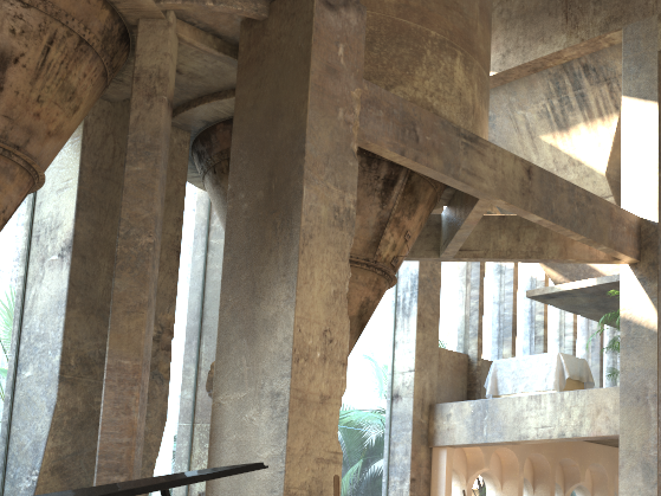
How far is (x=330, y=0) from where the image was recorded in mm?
9701

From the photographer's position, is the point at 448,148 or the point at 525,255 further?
the point at 525,255

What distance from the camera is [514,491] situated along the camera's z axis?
1795cm

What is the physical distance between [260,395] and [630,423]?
6.92 meters

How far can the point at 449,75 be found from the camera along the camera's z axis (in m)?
12.2

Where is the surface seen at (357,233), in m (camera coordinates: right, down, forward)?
(0.32, -0.16, 12.26)

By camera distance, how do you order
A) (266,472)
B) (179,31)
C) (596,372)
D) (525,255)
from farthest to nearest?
(596,372), (525,255), (179,31), (266,472)

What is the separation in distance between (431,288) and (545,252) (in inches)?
138

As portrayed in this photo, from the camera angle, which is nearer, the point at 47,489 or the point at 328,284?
the point at 328,284

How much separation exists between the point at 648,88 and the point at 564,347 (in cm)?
676

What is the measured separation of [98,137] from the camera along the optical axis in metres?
12.0

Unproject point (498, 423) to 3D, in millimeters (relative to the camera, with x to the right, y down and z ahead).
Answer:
(2631, 2737, 16009)

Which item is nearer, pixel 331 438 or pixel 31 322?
pixel 331 438

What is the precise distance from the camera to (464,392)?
18018 mm

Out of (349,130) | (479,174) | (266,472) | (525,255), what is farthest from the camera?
(525,255)

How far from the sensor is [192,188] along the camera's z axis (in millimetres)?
51076

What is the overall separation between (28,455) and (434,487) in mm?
7661

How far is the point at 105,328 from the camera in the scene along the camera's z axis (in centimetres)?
1156

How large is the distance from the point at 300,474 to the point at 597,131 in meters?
10.3

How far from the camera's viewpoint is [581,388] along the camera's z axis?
16526 millimetres

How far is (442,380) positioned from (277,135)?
9.11 m

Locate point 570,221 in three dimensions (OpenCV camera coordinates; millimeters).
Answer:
(3087, -341, 13298)

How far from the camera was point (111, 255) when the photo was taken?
38.7 ft
